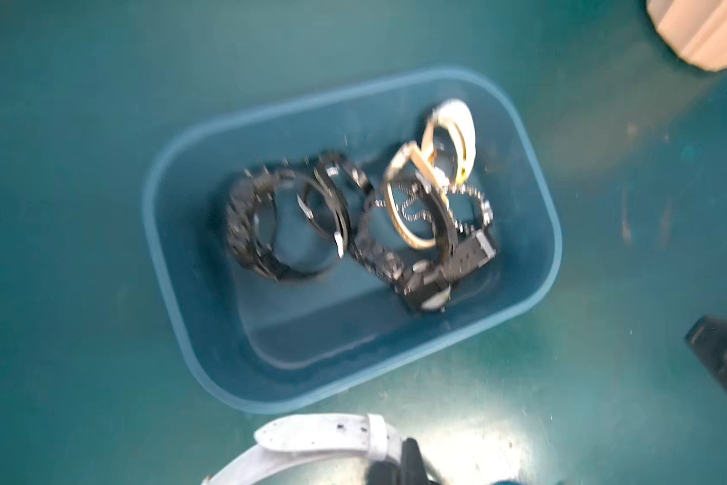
Q: Along whichever side is longest, how long is the storage box at column 533, row 194, in inches?
A: 9.4
